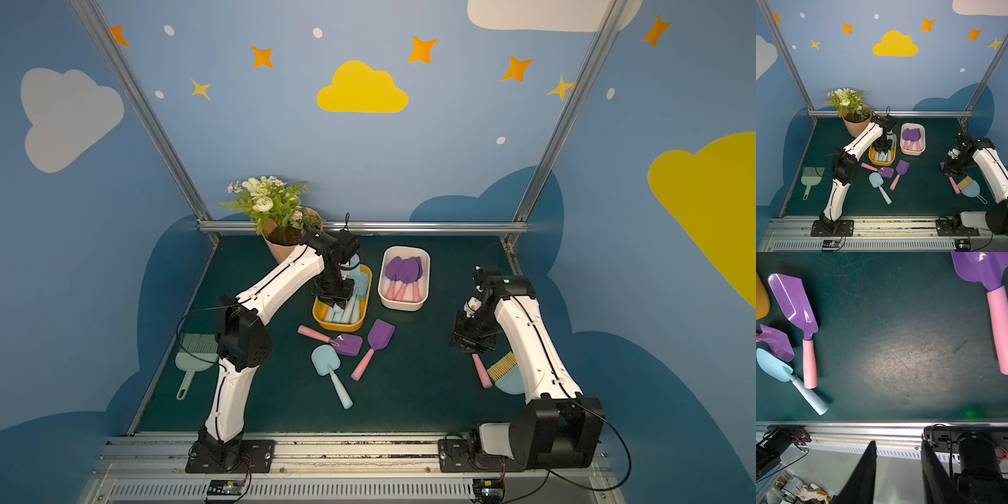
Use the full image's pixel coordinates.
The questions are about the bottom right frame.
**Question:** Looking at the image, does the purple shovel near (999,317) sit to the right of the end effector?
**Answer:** yep

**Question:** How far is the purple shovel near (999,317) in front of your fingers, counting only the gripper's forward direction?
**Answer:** approx. 114 millimeters

